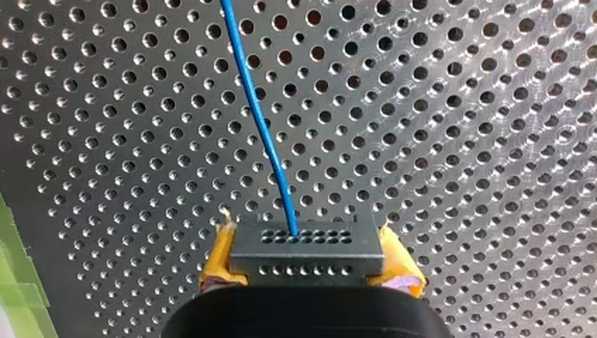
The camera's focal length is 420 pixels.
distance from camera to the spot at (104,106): 27.9 cm
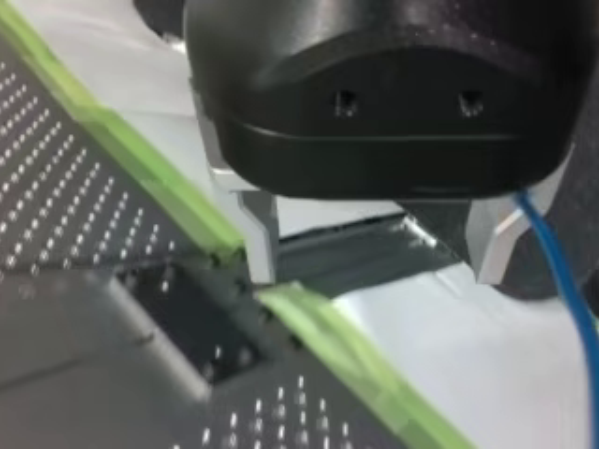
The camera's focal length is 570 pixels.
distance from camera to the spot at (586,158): 57.4 cm
